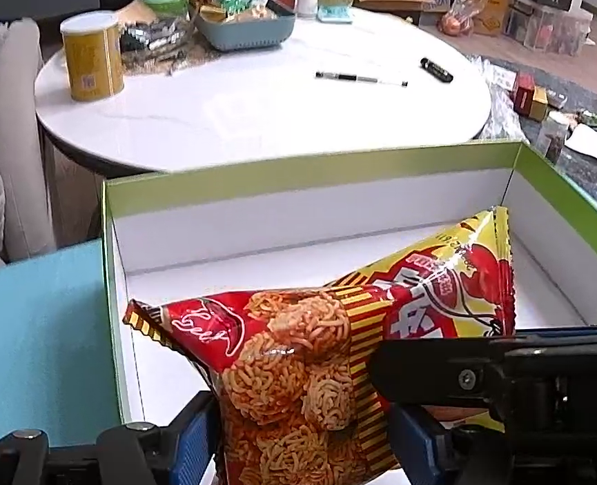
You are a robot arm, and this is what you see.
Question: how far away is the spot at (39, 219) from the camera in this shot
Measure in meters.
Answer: It's roughly 0.564 m from the lens.

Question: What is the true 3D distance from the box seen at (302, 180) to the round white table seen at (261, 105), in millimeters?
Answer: About 421 mm apart.

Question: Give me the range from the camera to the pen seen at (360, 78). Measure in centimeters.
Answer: That's 78.0 cm.

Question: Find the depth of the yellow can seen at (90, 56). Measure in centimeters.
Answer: Roughly 64.7 cm.

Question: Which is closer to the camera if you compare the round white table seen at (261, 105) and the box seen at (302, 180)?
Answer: It's the box.

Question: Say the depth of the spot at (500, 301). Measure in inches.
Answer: The depth is 6.3 in.

